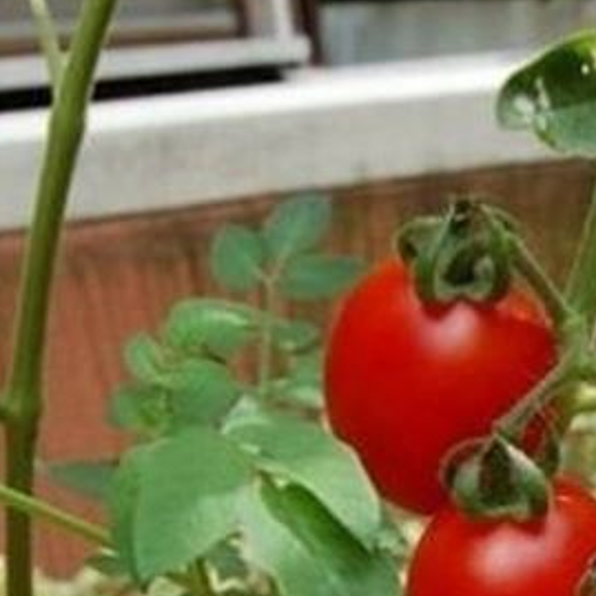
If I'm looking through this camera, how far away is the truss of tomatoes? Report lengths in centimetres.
41.1 cm
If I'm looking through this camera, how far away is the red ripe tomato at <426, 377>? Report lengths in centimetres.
41.1 cm
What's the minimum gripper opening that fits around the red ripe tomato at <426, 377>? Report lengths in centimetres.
3.4 cm
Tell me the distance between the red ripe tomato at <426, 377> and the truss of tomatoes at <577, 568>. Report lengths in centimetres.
3.7 cm
